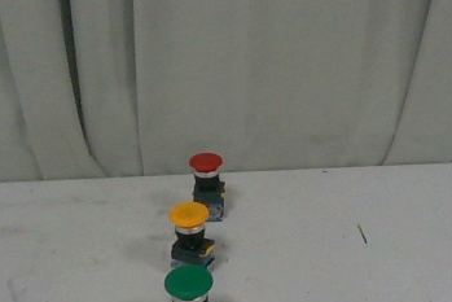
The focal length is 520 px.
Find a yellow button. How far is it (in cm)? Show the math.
Location: (188, 215)
Opposite edges: (170, 215), (207, 215)
Size in the image = 207 - 170 = 37 px
True size ≈ 3.5 cm
Depth = focal length * true size / size in the image = 520 * 3.5 / 37 = 49.2 cm
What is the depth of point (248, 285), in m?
0.51
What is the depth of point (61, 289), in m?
0.51
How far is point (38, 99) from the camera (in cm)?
61.7
